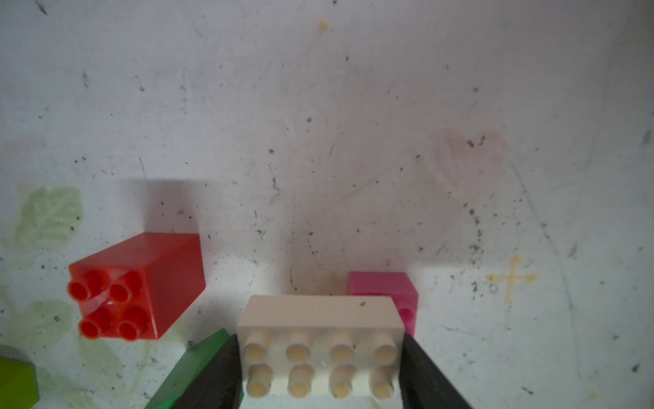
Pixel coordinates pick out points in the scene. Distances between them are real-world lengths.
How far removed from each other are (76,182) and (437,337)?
0.712ft

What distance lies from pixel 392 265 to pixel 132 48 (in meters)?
0.161

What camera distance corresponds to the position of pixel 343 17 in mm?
98

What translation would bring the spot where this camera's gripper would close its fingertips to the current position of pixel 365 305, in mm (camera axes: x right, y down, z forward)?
(18, -15, -1)

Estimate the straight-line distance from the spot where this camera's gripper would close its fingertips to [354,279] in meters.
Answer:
0.035

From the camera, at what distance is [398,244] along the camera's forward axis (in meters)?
0.122

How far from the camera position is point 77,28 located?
0.105m

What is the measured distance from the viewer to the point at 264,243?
12.6 cm

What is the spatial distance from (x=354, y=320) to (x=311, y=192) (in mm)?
59

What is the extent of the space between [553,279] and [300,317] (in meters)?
0.136

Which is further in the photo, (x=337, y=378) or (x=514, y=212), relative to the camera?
(x=514, y=212)

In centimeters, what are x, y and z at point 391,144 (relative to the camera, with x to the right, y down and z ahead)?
(3.4, -3.1, 11.0)

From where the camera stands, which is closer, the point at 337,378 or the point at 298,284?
the point at 337,378

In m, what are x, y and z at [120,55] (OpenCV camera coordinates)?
(-0.094, -0.069, 0.107)

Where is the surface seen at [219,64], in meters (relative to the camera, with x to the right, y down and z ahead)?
(-0.047, -0.064, 0.106)

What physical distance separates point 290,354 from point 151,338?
0.214 feet

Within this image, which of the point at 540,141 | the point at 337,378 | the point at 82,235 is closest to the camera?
the point at 337,378

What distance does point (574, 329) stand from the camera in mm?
128

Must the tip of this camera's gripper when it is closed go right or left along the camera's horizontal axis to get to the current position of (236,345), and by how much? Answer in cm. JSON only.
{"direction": "left", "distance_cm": 3.2}

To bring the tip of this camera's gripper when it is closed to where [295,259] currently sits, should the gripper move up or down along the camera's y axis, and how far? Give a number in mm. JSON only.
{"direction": "up", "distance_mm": 27}

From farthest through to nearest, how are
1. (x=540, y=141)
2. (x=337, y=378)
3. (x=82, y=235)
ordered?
(x=82, y=235) → (x=540, y=141) → (x=337, y=378)

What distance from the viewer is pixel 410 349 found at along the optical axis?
8.3 centimetres

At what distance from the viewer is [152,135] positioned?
11.5cm

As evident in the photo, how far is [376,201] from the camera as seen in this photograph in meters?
0.117

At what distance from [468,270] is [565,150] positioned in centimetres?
6.8

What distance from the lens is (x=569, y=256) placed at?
0.118 metres

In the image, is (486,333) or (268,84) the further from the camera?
(486,333)
